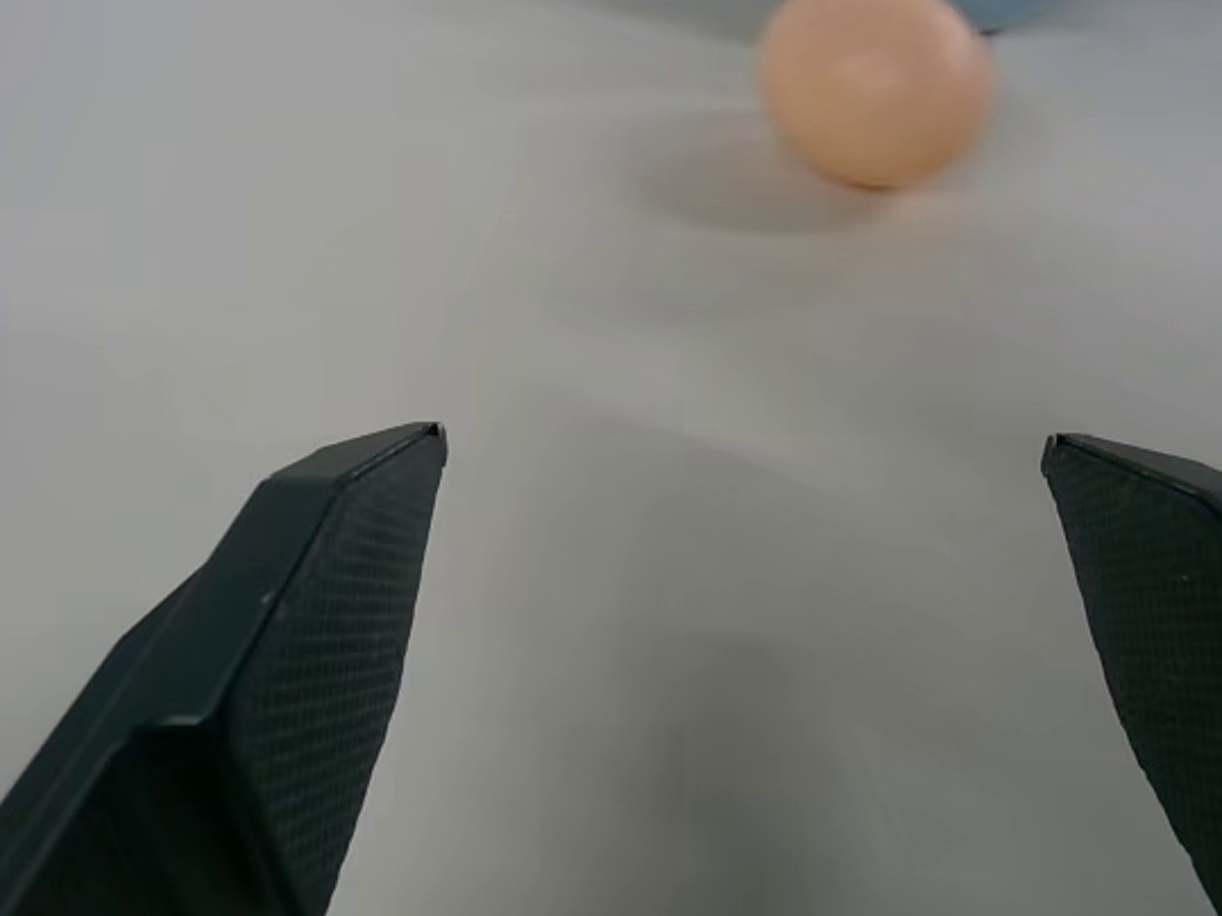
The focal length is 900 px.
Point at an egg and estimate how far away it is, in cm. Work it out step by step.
Position in the image: (873, 78)
Endpoints: (784, 2), (960, 156)
Size in pixels = √((960 − 784)² + (156 − 2)²) = 234 px
Physical size ≈ 4.7 cm
Depth = focal length × physical size ÷ size in pixels = 900 × 4.7 ÷ 234 = 18.1 cm
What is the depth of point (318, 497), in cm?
7.2
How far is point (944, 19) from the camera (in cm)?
16.8
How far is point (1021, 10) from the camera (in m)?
0.231
